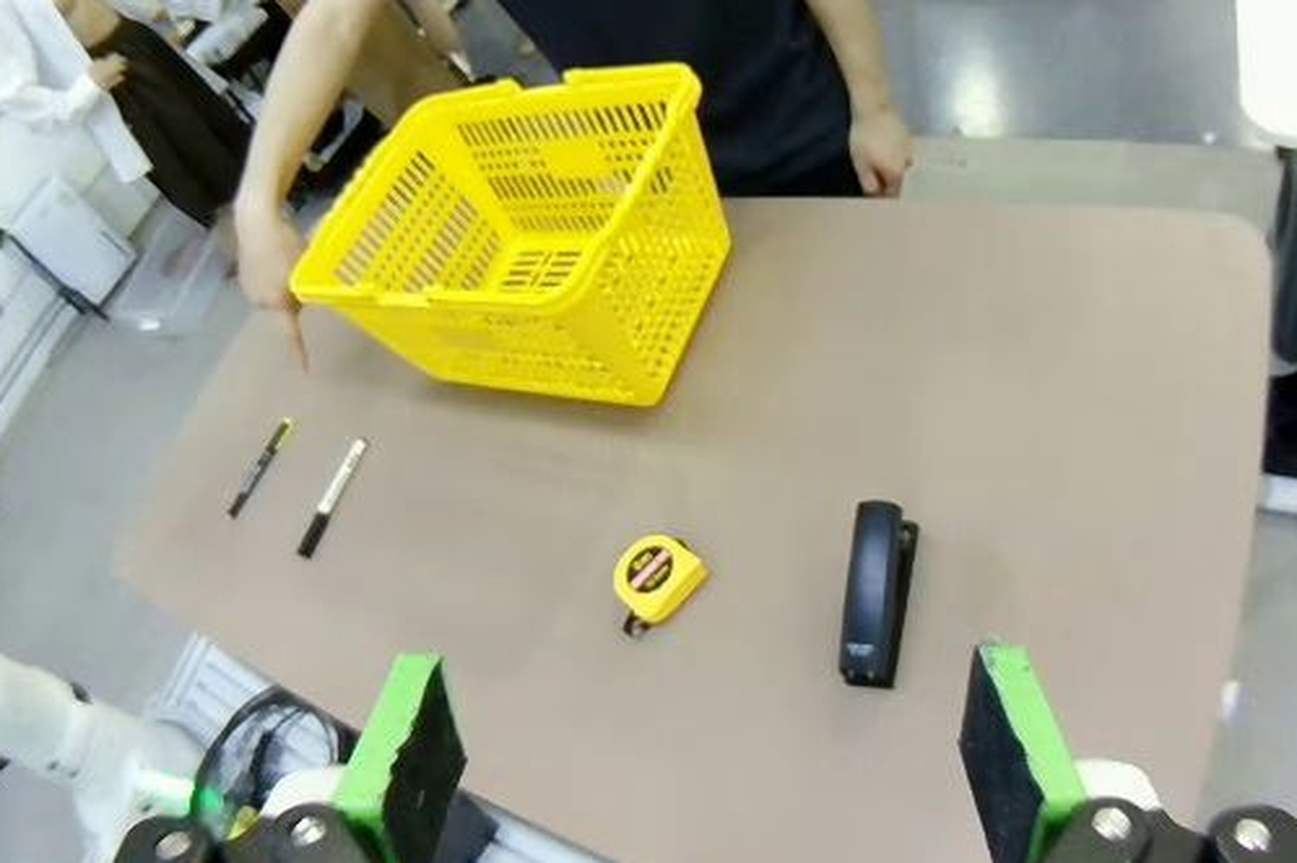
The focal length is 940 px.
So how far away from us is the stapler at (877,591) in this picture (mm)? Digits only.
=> 574
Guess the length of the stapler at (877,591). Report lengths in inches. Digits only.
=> 4.7
